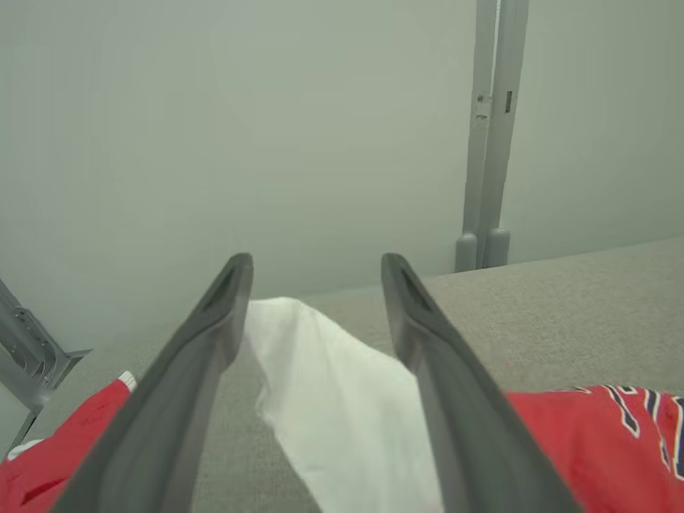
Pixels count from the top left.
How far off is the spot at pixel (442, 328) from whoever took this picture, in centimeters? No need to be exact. 8 cm
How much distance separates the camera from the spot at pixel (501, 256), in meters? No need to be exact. 0.77 m
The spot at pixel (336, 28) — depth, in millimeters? 491 mm
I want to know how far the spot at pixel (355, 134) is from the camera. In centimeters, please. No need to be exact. 58 cm
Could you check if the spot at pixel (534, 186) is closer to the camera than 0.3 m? no
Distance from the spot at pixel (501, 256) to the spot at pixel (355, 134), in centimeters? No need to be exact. 41 cm
